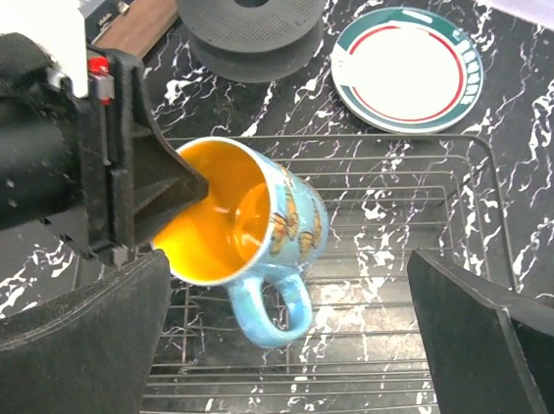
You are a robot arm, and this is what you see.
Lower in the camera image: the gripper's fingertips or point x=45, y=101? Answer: the gripper's fingertips
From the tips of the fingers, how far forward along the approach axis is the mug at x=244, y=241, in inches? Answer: 3.5 in
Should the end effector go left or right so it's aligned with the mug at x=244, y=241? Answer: left
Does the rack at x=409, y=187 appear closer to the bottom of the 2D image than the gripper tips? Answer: no
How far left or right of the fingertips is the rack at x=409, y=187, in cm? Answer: right by 15.3 cm
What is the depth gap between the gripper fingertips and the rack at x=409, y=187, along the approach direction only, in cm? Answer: 27.2 cm
